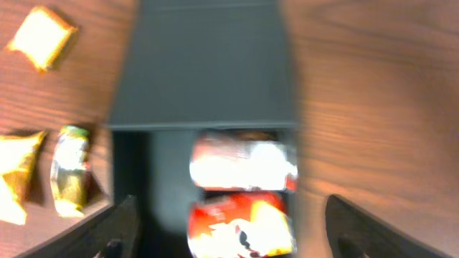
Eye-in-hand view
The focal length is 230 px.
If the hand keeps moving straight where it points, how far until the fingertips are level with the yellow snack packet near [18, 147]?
Approximately 19.7 cm
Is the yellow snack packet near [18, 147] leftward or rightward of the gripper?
Left
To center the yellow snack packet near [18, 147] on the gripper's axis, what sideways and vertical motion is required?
Left: 28.2 cm and down: 8.1 cm
